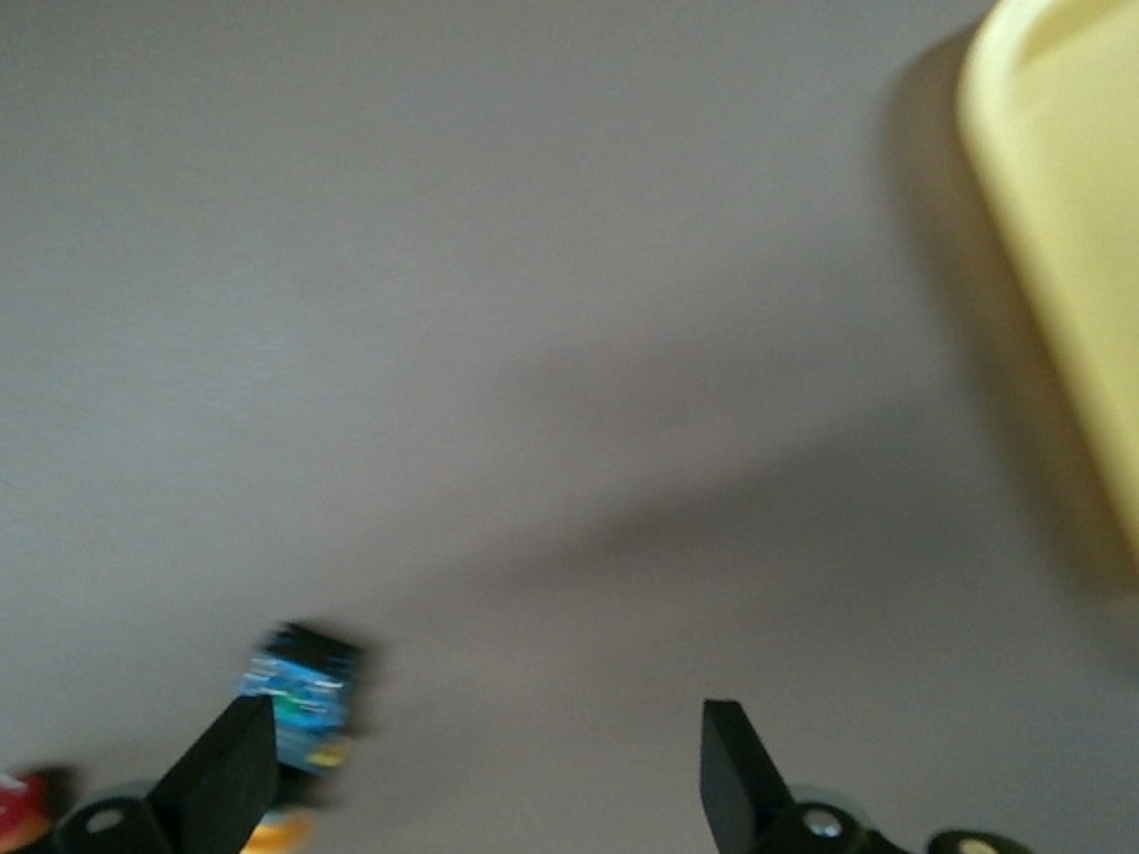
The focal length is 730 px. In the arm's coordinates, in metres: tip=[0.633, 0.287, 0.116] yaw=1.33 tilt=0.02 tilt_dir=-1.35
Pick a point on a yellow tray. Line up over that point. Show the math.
Yellow tray: at (1049, 89)
Going straight down, the gripper lands at: (518, 570)
Offset right in the image ≈ 0.187 m
Offset up in the image ≈ 0.173 m
Image right, in the arm's axes = (cos(yaw), sin(yaw)) = (cos(1.33), sin(1.33)) = (0.238, 0.971)
Image up, in the arm's axes = (-sin(yaw), cos(yaw)) = (-0.971, 0.238)
Move = offset right × image right + offset up × image up = 0.187 × (0.238, 0.971) + 0.173 × (-0.971, 0.238) = (-0.123, 0.223) m
Target = tip + move = (0.633, 0.287) + (-0.123, 0.223) = (0.510, 0.510) m
Distance to move = √((-0.123)² + 0.223²) = 0.255 m
Lined up before moving (within 0.02 m)? 0.255 ≥ 0.02, so no
